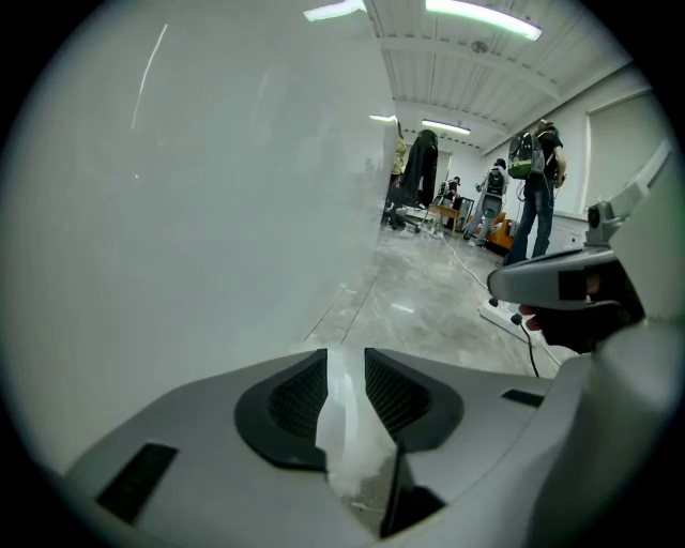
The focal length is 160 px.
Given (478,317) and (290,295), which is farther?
(478,317)

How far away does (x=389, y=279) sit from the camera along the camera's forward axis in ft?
1.80

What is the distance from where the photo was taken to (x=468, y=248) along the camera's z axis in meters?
1.55

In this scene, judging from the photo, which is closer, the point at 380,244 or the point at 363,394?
the point at 363,394

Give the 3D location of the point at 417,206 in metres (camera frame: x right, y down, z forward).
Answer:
(0.843, -0.743, 1.646)

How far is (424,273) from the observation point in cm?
65.1

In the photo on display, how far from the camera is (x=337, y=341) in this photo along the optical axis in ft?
0.93

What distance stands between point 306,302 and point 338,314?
124mm

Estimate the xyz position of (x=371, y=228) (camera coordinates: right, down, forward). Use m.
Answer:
(0.104, -0.156, 0.563)

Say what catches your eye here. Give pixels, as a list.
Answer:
- tub wall (162, 214)

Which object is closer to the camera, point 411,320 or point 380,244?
point 411,320

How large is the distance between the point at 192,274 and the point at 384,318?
1.171 ft

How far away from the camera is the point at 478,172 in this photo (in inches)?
132.89

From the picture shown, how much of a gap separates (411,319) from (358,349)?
17.2 centimetres

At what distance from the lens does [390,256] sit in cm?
78.6

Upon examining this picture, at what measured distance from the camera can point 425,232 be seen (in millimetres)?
1947

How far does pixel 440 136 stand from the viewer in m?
3.58

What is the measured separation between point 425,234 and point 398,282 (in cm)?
149.6
